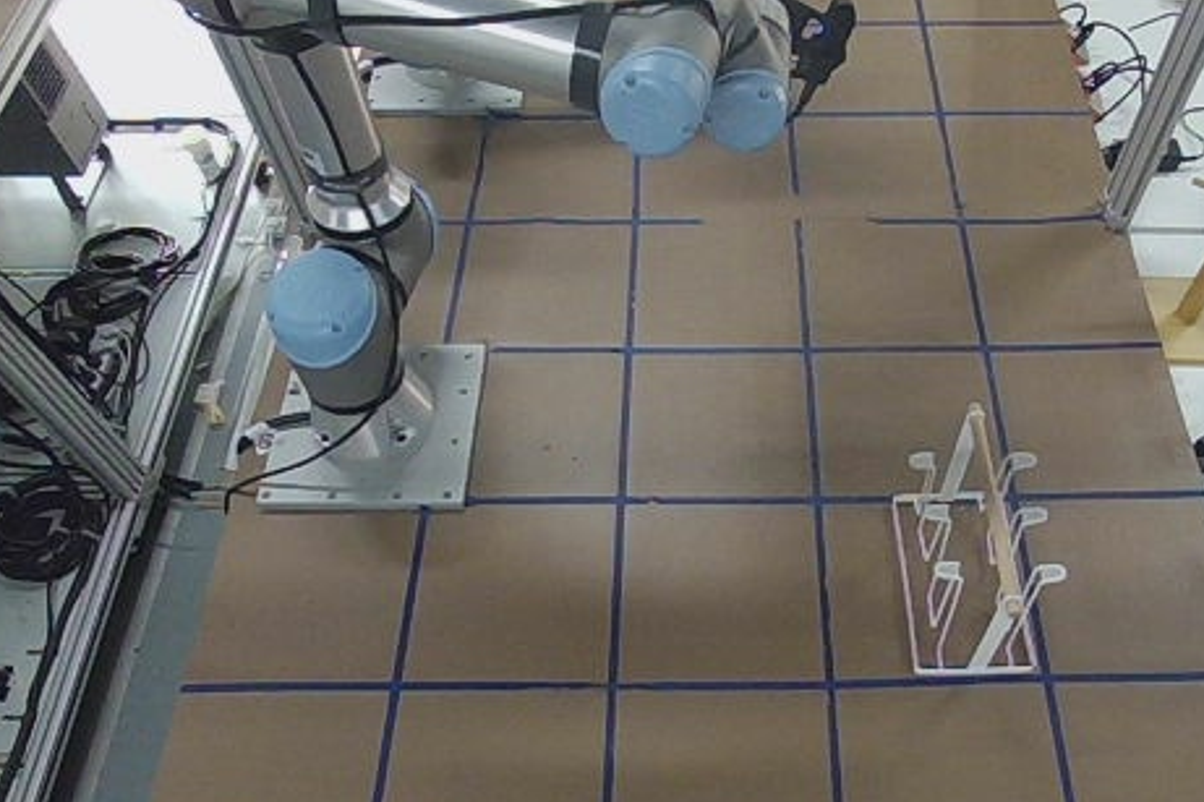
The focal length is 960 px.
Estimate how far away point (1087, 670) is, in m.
1.062
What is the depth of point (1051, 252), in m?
1.385
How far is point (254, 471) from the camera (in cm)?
119.6
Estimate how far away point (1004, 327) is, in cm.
130.9
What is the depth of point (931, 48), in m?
1.623
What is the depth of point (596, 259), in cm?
138.6
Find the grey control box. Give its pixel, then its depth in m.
(58, 118), 2.213 m
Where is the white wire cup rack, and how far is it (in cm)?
(962, 544), 114.7 cm
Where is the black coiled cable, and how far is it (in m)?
(35, 529), 1.990 m
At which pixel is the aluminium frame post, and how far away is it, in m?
(1202, 37), 1.149 m
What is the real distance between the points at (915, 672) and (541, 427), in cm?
56.0
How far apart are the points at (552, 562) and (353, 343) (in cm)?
32.7
